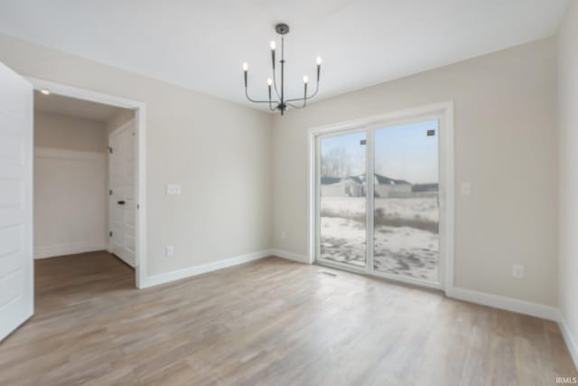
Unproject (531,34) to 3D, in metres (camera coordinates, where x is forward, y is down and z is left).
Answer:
(2.34, -1.46, -2.24)

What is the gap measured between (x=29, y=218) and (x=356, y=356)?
3097 mm

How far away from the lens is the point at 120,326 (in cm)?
225

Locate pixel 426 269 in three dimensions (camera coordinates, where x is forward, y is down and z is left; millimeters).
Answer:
(3178, 964, -1730)

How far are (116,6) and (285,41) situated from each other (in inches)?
55.7

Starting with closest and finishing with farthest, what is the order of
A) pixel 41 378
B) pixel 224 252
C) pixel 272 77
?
1. pixel 41 378
2. pixel 272 77
3. pixel 224 252

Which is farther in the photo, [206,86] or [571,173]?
[206,86]

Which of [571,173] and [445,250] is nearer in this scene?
[571,173]

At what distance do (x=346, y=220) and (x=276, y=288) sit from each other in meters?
1.54

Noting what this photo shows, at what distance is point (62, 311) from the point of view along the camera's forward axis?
2.54 metres

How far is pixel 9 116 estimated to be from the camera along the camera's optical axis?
2.12m

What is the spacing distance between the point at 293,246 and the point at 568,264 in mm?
3289

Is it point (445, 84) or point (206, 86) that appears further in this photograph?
point (206, 86)

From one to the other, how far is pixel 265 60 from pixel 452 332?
320 cm

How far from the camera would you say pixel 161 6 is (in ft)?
6.59

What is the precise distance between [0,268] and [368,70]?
13.1 ft

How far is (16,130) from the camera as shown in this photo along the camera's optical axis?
221 cm

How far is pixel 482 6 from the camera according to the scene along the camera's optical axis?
1993mm

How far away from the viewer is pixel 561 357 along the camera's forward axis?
182 centimetres

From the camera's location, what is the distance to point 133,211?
13.4ft

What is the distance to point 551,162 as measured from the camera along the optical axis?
7.72ft

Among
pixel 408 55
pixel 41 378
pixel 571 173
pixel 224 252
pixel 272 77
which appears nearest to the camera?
pixel 41 378

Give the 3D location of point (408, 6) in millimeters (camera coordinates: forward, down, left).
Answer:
(2002, -1472, -947)
